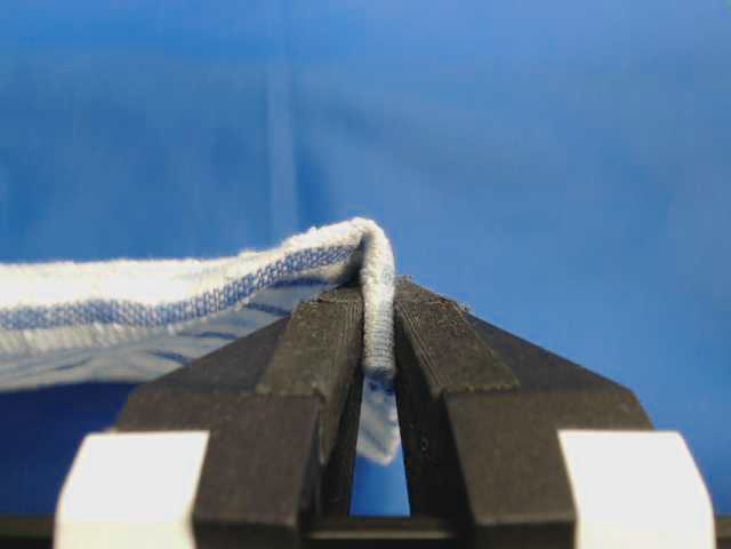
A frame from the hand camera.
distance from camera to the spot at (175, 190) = 11.8 in
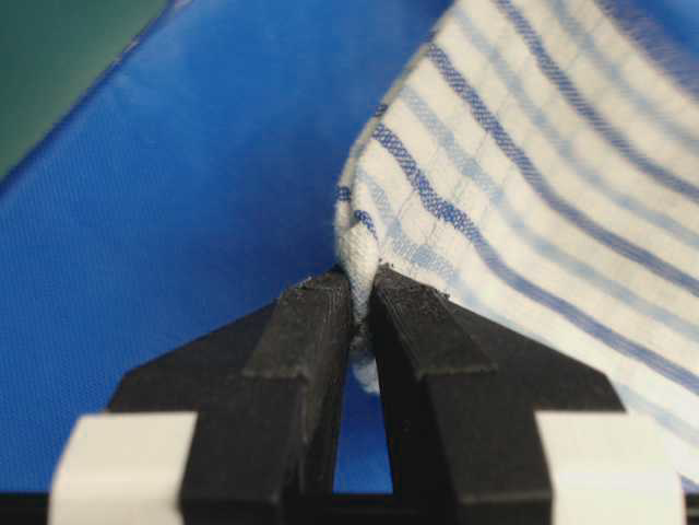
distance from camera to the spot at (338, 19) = 9.5 in
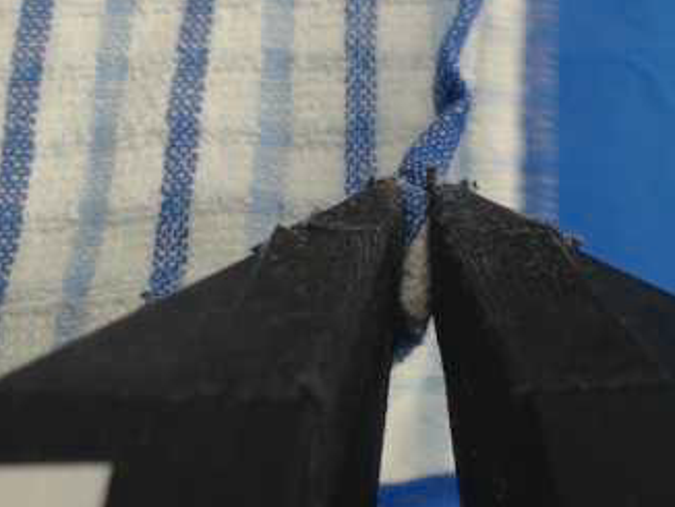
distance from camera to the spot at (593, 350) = 3.6 in
